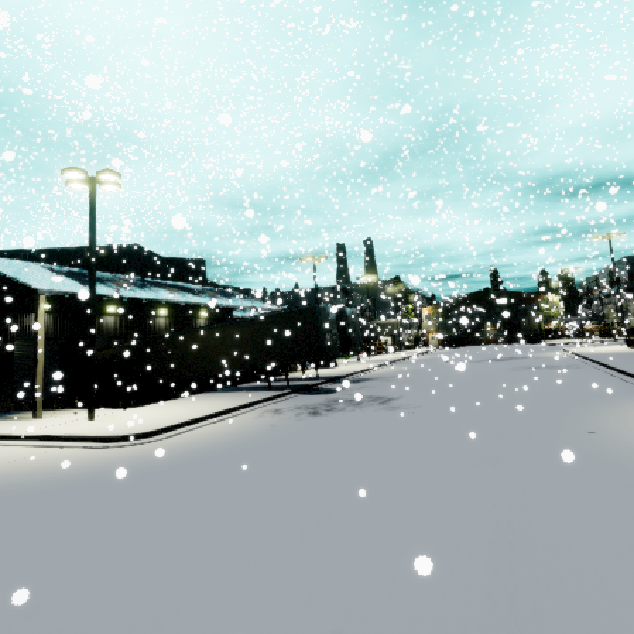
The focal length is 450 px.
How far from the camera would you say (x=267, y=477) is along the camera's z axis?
9473mm

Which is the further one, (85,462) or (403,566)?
(85,462)

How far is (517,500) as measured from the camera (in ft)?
24.0

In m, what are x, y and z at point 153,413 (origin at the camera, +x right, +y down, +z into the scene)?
(-6.65, 3.82, 18.75)

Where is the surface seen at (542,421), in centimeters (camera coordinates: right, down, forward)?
(628, 286, 1302)

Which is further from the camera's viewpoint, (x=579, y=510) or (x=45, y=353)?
(x=45, y=353)

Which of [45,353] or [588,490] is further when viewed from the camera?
[45,353]

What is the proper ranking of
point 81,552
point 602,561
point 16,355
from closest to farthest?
point 602,561
point 81,552
point 16,355

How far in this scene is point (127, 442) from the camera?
45.6ft

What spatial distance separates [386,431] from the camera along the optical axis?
1319cm

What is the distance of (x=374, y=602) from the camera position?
15.9 ft

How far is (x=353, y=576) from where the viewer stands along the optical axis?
5.38 meters

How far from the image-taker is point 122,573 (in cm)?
586

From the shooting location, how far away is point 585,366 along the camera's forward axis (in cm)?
2808

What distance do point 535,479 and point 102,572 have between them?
688 centimetres

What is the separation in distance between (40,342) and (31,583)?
53.3ft

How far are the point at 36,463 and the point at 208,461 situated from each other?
16.0ft

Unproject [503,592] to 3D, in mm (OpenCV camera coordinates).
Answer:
(1868, 2739, 4880)

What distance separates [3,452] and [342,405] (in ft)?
37.8

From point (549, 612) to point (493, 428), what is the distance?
8.43m

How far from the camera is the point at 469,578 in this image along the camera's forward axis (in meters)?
5.19

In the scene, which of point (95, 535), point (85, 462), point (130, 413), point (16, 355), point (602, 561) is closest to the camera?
point (602, 561)

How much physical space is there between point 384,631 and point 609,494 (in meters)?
4.83
